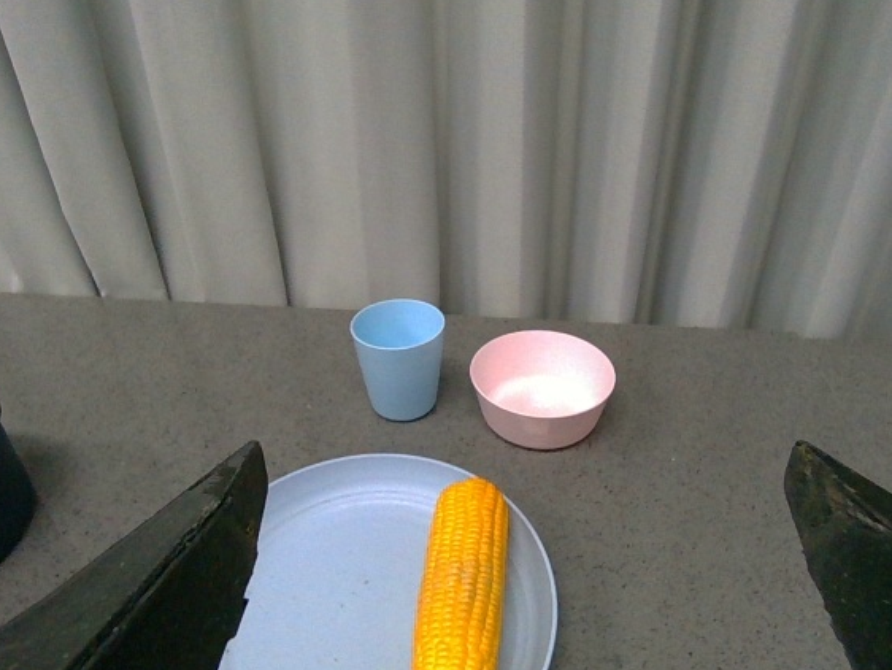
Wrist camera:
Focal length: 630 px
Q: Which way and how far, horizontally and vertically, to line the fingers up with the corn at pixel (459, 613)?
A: left by 0.4 in, then down by 9.1 in
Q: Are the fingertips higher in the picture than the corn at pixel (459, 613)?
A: yes
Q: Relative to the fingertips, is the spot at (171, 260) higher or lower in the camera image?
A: higher
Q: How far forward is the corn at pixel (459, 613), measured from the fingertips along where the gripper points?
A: 5.2 in
